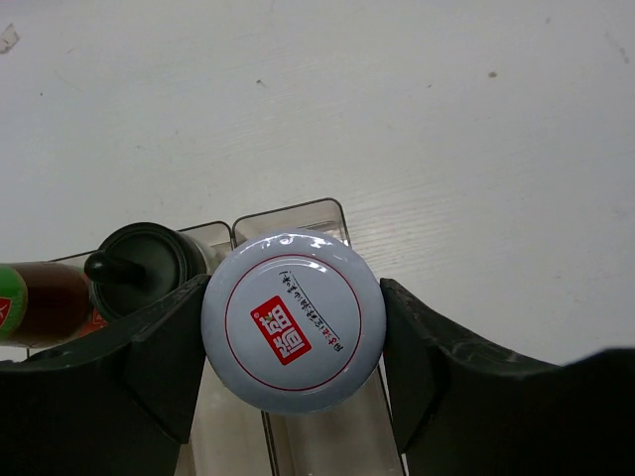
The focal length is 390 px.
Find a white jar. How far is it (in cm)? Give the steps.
Pixel: (294, 327)
Edges: (201, 321), (385, 321)
Size in pixels = 385 - 201 = 184 px
True size ≈ 6.0 cm
Distance from the camera = focal length × true size / size in pixels = 390 × 6.0 / 184 = 12.7 cm
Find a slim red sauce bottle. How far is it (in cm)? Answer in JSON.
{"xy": [40, 302], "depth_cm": 20.9}
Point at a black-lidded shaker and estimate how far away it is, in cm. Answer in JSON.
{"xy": [145, 266], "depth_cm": 21.7}
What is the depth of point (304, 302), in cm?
12.3
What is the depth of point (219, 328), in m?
0.124
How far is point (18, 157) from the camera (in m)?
0.363
